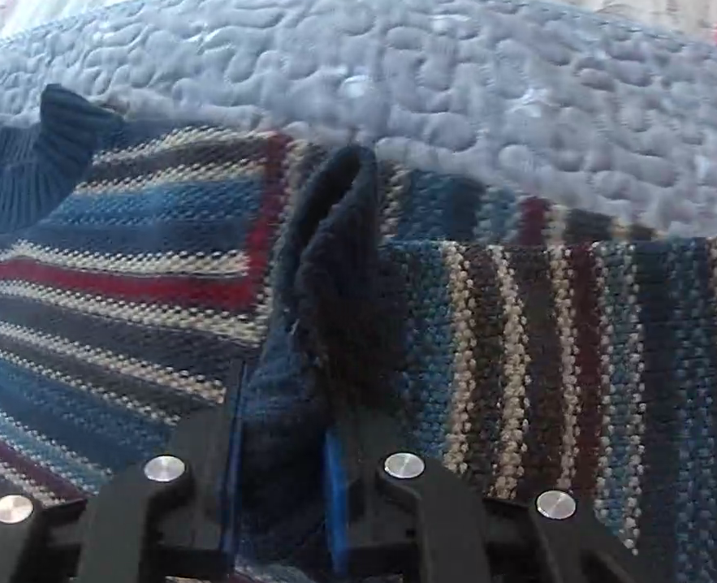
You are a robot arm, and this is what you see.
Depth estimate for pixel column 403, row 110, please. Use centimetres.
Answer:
Depth: 22 cm.
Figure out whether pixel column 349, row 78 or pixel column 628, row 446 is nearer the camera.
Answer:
Pixel column 628, row 446 sits closer.
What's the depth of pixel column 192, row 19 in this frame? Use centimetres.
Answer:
Its depth is about 26 cm.
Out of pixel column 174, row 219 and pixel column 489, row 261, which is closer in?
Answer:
It looks like pixel column 489, row 261 is nearer.
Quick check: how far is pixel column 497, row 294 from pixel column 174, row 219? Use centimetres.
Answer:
It comes to 15 cm.
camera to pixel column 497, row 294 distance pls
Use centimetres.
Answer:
I'd estimate 13 cm.
